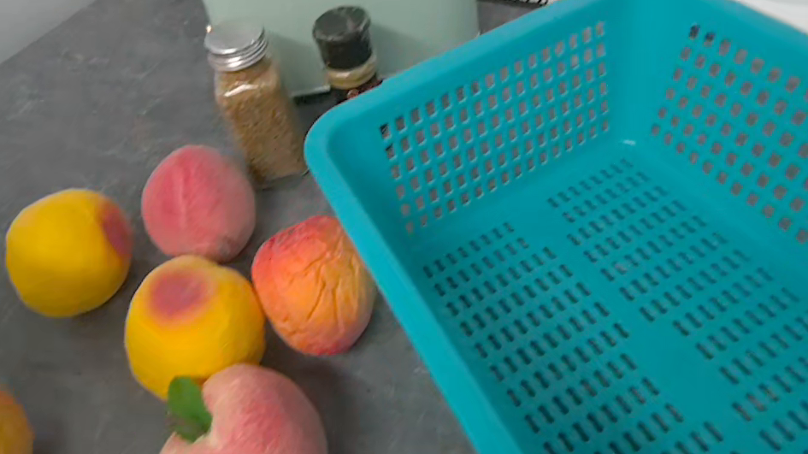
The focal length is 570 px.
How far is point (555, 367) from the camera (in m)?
0.316
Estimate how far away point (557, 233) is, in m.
0.373
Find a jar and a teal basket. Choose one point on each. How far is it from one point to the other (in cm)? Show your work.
Jar: at (248, 87), depth ≈ 39.6 cm
Teal basket: at (784, 319), depth ≈ 31.2 cm
Gap in the image plane ≈ 33.6 cm
Depth gap = 39.6 − 31.2 = 8.4 cm
Distance = √(gap in the image plane² + depth gap²) = √(33.6² + 8.4²) = 34.6 cm
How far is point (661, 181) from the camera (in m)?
0.389
